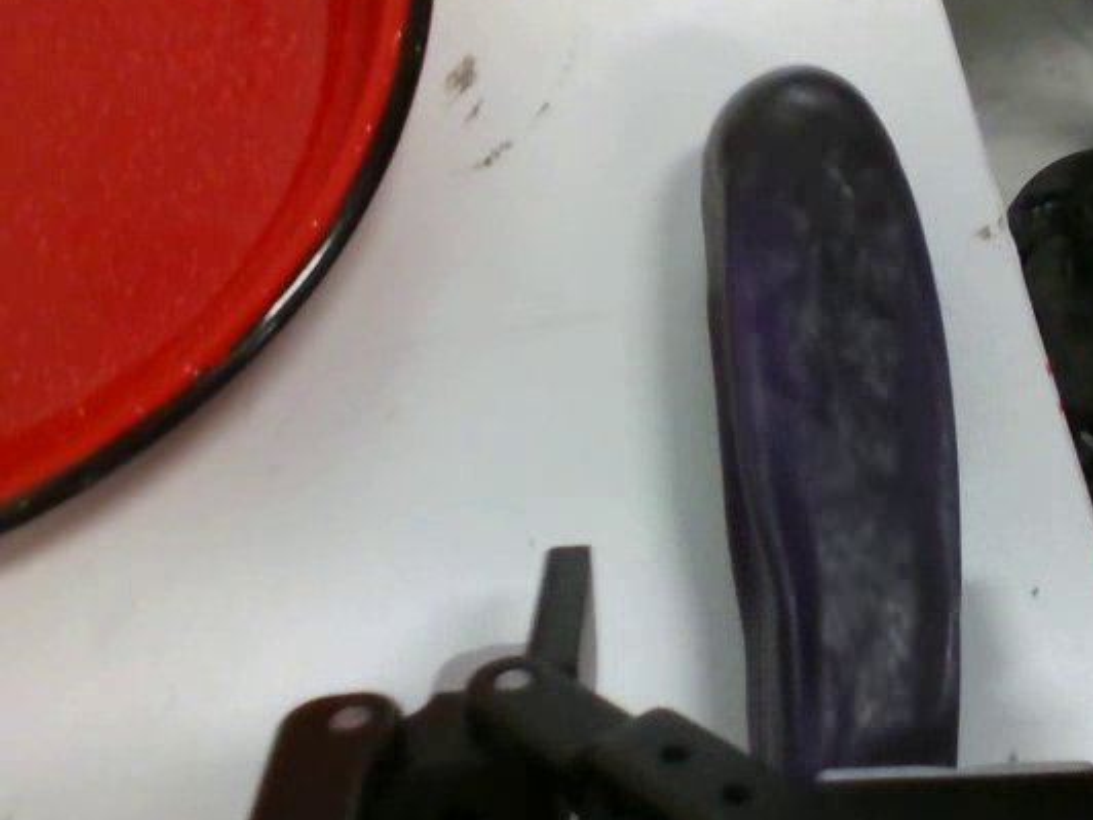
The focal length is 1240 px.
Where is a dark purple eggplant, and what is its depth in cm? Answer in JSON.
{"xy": [843, 453], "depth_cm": 22.6}
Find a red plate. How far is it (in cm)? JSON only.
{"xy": [124, 247], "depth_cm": 25.9}
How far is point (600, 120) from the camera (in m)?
0.28
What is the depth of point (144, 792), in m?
0.23
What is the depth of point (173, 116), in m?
0.27
